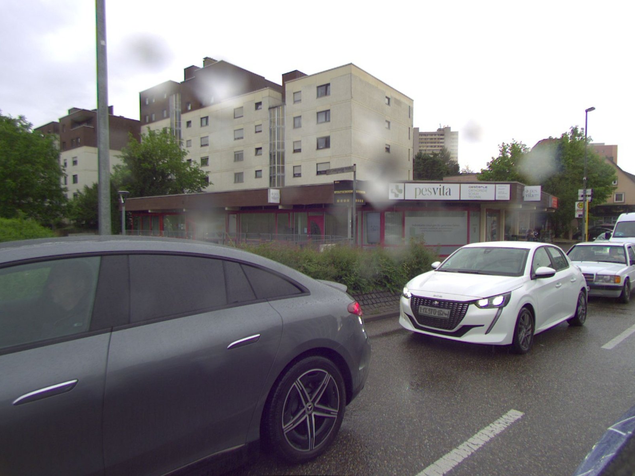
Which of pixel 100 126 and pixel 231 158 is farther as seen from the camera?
pixel 231 158

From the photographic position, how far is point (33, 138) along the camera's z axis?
35.3 metres

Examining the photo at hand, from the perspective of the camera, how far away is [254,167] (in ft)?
161

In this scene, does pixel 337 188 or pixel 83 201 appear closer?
pixel 337 188

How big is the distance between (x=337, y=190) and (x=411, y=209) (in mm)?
6713

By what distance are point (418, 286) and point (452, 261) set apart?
1.27 m

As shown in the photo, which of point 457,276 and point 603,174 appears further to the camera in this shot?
point 603,174

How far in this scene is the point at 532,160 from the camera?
41.9 m

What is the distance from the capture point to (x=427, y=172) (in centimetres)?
6823

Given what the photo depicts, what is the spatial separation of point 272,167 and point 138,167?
15622mm

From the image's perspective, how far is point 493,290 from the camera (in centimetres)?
511

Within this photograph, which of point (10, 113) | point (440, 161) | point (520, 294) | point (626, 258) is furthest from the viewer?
point (440, 161)

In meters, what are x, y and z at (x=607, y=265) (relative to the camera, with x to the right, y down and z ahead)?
(6.87, 0.64, 9.56)

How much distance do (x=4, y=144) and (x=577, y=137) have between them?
5901cm

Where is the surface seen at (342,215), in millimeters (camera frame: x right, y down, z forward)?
(1468, -1284, 23398)

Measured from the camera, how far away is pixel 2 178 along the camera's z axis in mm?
34553

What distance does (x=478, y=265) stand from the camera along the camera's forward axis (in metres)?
7.08

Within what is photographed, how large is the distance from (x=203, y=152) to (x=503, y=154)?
3905 cm

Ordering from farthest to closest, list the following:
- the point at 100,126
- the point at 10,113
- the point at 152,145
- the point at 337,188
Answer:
the point at 152,145
the point at 337,188
the point at 10,113
the point at 100,126

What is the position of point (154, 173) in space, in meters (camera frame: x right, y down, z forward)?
(-16.36, -6.21, 39.06)

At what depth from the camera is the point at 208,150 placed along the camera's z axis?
5424cm

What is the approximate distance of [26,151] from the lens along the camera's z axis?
35253mm

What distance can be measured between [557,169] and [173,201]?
37.8m
